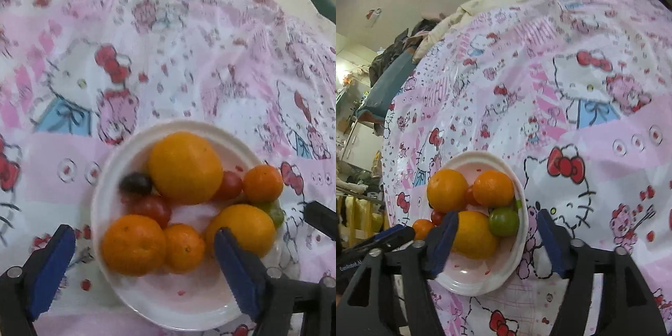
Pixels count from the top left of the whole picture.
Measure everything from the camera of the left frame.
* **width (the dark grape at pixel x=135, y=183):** 1.9 centimetres
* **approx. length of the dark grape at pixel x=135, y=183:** 2.7 centimetres
